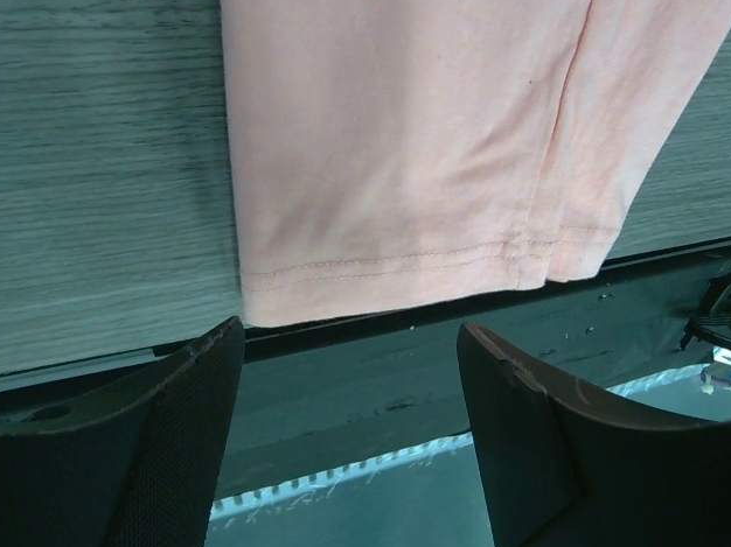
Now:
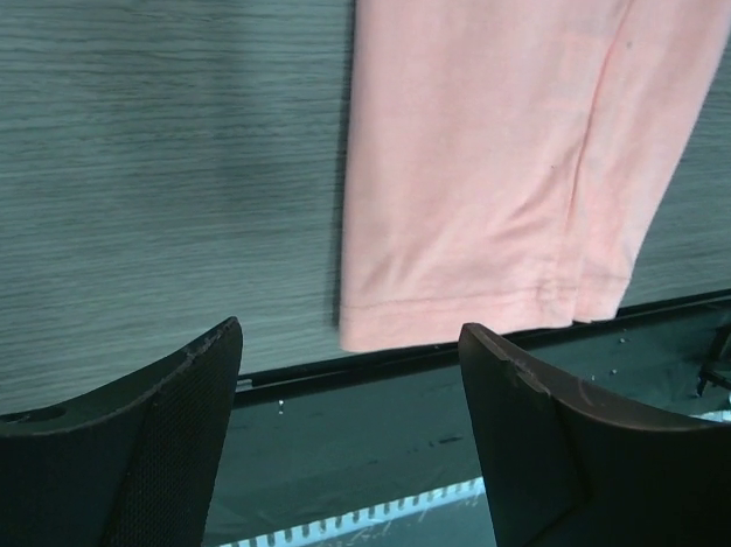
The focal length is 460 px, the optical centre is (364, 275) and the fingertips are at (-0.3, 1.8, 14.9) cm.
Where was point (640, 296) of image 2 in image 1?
[630, 247]
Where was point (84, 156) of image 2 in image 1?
out of view
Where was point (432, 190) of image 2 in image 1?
[357, 115]
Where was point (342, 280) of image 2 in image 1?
[239, 238]
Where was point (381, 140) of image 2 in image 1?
[273, 38]
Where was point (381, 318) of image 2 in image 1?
[295, 285]
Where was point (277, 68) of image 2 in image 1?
out of view
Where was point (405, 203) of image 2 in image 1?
[319, 133]
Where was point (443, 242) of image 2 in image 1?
[375, 186]
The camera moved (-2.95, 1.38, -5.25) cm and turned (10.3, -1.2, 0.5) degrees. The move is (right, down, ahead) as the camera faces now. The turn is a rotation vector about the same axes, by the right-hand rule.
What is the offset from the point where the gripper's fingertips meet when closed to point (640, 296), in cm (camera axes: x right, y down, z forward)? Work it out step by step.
Same point in image 1: (630, 247)
Lens distortion: small
Without the rotation = (630, 247) rotated by (-10.3, 1.2, -0.5) degrees = (644, 328)
Disparity in y = 328 - 296 = 32 px
Pixels from centre = 328 - 275 = 53 px
Depth = (focal length × move down - pixels from centre × move ahead) / disparity = (460 × 1.38 - 53 × (-5.25)) / 32 = (634.8 - (-278.25)) / 32 = 913.05 / 32 = 28.5 cm
Right of the camera ≈ 17.3 cm
Down from the camera ≈ 1.3 cm
From the fingertips = (right, down, depth) - fingertips = (17.3, 1.3, 28.5) - (-0.3, 1.8, 14.9) = (17.6, -0.5, 13.6) cm
Between the fingers? no
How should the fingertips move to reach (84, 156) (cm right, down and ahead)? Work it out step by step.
Same point in image 1: out of view, so can't triangulate
Depth by eye ≈ 16.4 cm
Right of the camera = (x - centre x) × depth / focal length = (84 - 364) × 16.4 / 460 = -10.0 cm
Down from the camera = (y - centre y) × depth / focal length = (156 - 275) × 16.4 / 460 = -4.2 cm
From the fingertips = (right, down, depth) - fingertips = (-10.0, -4.2, 16.4) - (-0.3, 1.8, 14.9) = (-9.7, -6.0, 1.5) cm
Between the fingers? no
